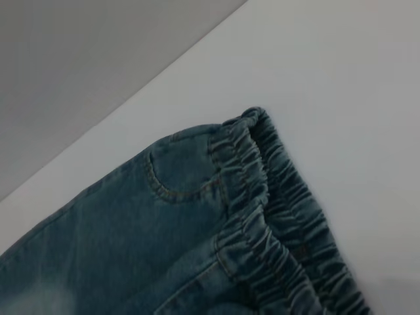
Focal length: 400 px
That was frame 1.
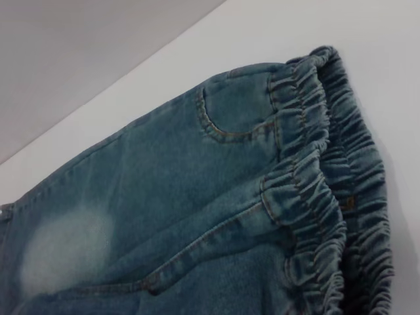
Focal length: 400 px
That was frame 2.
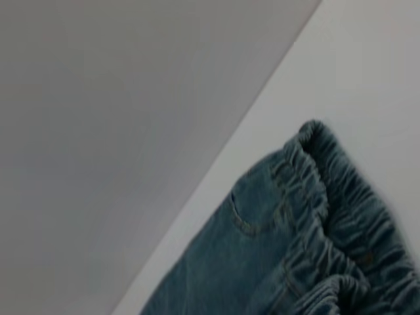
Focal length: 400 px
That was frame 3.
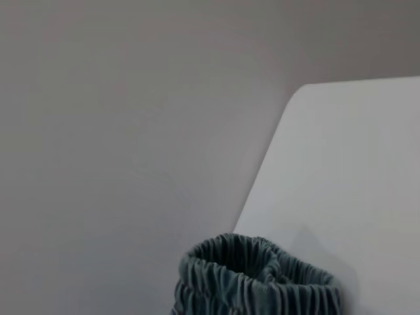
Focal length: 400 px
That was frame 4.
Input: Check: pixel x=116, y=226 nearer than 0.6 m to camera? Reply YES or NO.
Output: YES
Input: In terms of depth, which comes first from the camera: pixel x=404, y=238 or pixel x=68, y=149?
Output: pixel x=404, y=238
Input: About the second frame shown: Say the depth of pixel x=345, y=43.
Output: 0.302 m
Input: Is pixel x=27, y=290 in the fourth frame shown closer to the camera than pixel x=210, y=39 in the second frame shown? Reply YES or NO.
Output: YES
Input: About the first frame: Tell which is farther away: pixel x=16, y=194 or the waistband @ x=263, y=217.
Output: pixel x=16, y=194
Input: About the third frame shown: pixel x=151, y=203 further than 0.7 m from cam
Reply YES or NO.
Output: NO
